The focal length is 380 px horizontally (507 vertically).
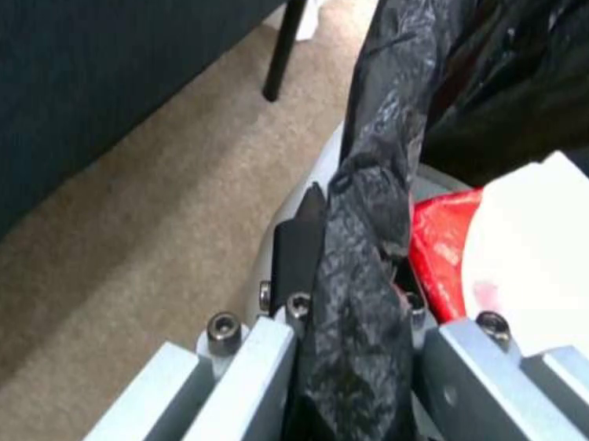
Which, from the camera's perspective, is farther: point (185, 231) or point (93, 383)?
point (185, 231)

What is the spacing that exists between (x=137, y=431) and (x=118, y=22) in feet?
0.62

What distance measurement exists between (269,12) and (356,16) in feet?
1.31

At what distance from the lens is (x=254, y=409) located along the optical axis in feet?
0.23

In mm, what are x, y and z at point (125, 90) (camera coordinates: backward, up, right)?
(-240, 62, -107)

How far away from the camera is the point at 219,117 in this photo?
0.53 metres

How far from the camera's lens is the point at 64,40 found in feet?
0.60

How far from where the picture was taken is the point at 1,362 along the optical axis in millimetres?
353

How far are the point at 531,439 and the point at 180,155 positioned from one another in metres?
0.47

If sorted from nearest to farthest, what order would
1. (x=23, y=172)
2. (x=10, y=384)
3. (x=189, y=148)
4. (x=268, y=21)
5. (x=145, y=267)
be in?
(x=23, y=172)
(x=10, y=384)
(x=145, y=267)
(x=189, y=148)
(x=268, y=21)

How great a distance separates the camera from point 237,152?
1.697 ft

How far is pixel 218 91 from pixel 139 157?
13.6 cm

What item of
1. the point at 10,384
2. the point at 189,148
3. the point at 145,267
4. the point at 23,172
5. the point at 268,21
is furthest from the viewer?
the point at 268,21

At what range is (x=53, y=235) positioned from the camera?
406mm

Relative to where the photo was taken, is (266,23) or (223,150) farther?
(266,23)

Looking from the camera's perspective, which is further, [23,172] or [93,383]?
[93,383]

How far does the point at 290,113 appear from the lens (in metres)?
0.57

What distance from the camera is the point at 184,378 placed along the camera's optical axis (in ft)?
0.26

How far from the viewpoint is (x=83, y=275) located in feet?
1.32

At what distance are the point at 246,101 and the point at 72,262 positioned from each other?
27.6 centimetres

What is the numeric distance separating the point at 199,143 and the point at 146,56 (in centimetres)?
26.5

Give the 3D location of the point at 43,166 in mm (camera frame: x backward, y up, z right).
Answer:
(-219, 23, -145)

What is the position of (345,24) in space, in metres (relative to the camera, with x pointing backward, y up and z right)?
(-0.685, 0.266, 0.091)
